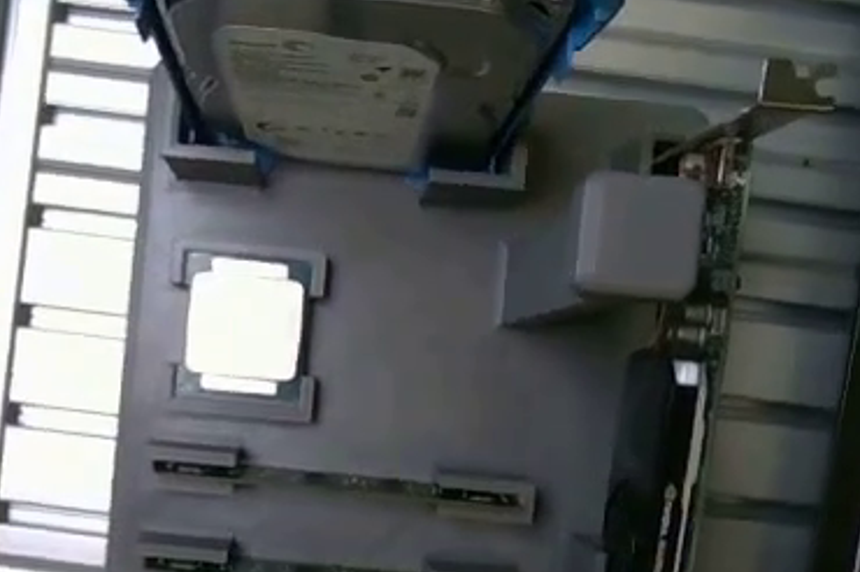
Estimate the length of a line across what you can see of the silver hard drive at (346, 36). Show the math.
True size ≈ 11.1 cm
Opposite edges: (136, 14), (573, 61)
Apparent size = sqrt((573 - 136)^2 + (61 - 14)^2) = 440 px
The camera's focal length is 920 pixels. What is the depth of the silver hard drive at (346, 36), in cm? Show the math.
Depth = focal length * true size / apparent size = 920 * 11.1 / 440 = 23.2 cm
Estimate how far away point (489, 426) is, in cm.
35.4
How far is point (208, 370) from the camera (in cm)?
34.1
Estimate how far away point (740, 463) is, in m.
0.36
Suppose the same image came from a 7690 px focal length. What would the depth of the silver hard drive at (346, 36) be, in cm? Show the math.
Depth = focal length * true size / apparent size = 7690 * 11.1 / 440 = 194.0 cm
